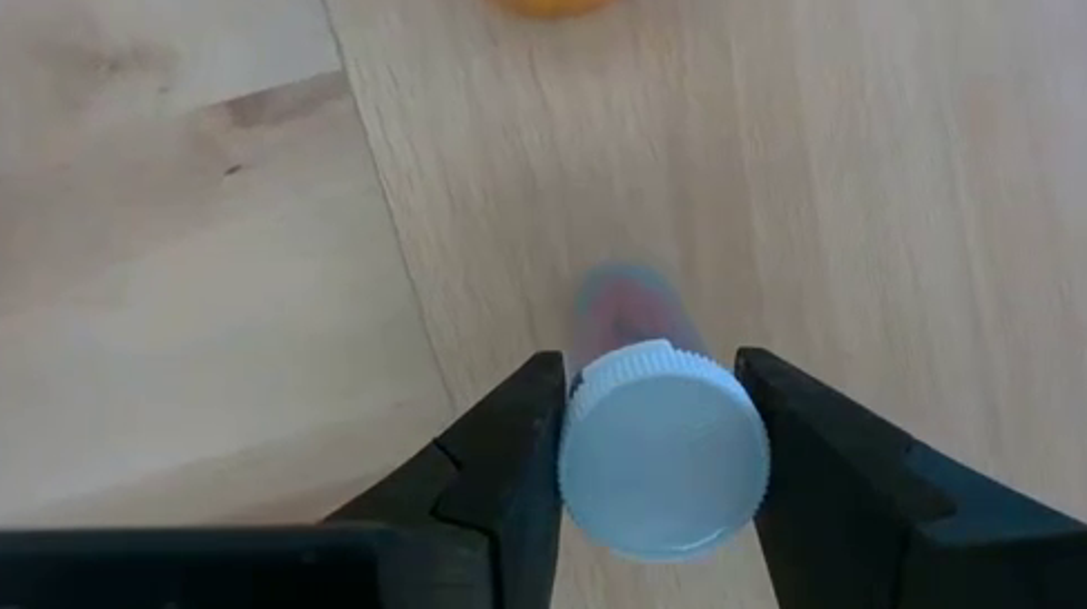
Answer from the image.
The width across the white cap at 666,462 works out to 2.5 centimetres.
